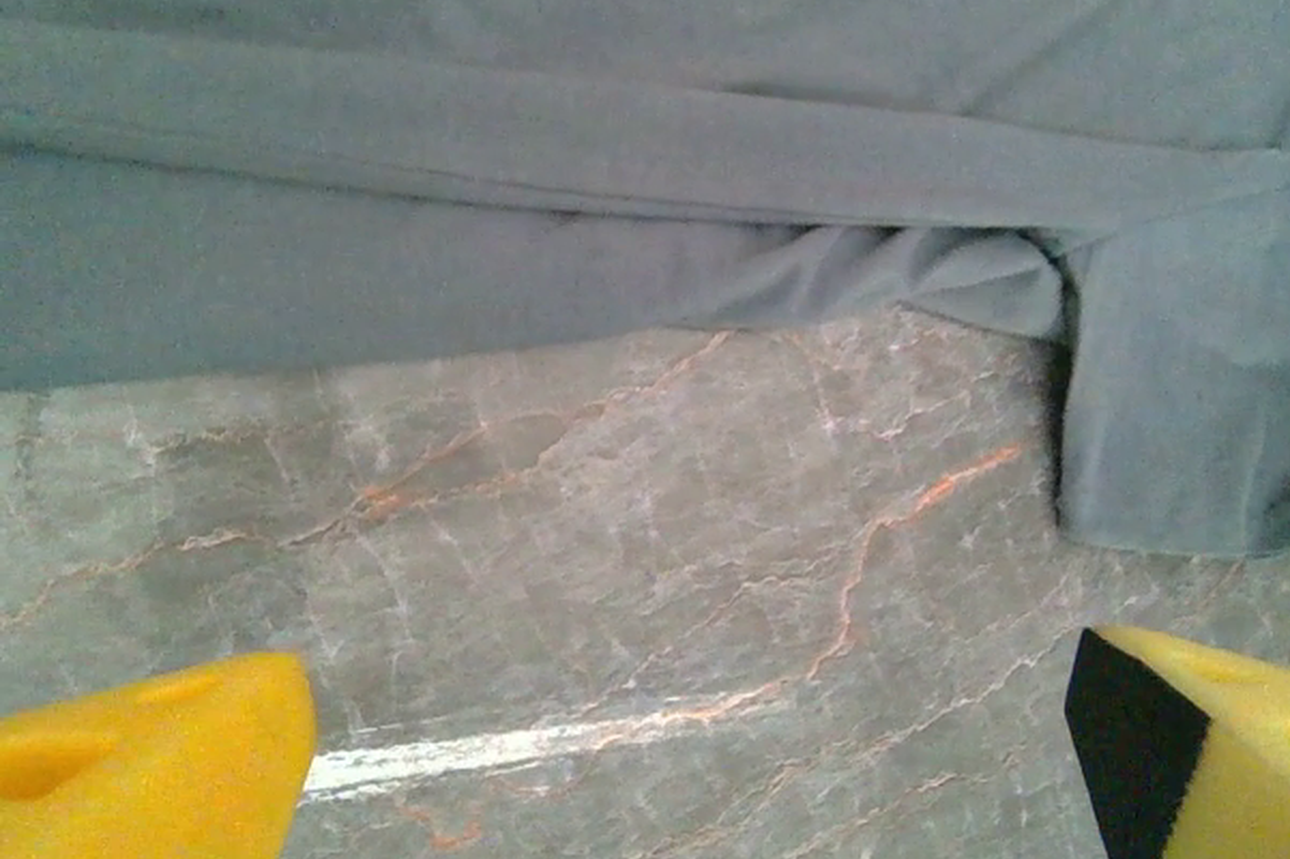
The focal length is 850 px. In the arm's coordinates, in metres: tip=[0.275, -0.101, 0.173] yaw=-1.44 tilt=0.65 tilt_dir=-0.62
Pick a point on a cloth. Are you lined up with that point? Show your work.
Cloth: at (346, 104)
Going straight down, the gripper lands at: (431, 490)
Error right in the image ≈ -0.021 m
Error up in the image ≈ 0.107 m
Image right, in the arm's axes = (cos(yaw), sin(yaw)) = (cos(-1.44), sin(-1.44)) = (0.130, -0.991)
Image up, in the arm's axes = (-sin(yaw), cos(yaw)) = (0.991, 0.130)
Move = error right × image right + error up × image up = -0.021 × (0.130, -0.991) + 0.107 × (0.991, 0.130) = (0.103, 0.035) m
New position = tip + move = (0.275, -0.101) + (0.103, 0.035) = (0.378, -0.066) m
Distance to move = √(0.103² + 0.035²) = 0.109 m
Lined up (within 0.02 m)? 0.109 ≥ 0.02, so no
